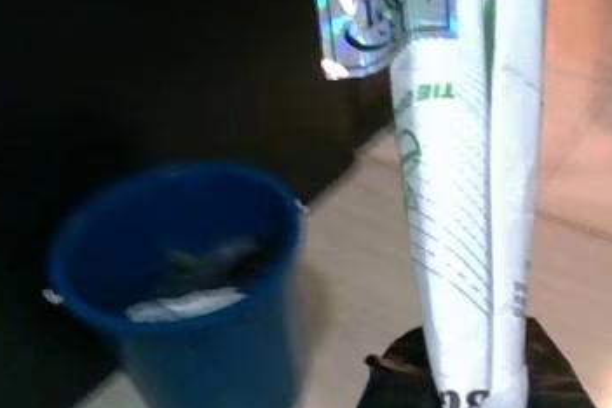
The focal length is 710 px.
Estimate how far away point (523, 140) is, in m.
0.09
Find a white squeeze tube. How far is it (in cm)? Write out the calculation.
Position in the image: (438, 75)
Opposite edges: (395, 137), (486, 129)
Apparent size = sqrt((486 - 395)**2 + (137 - 129)**2) = 91 px
Real size ~ 1.1 cm
Distance = focal length * real size / apparent size = 710 * 1.1 / 91 = 8.6 cm
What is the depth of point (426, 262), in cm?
8.4
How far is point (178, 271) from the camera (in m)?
0.96
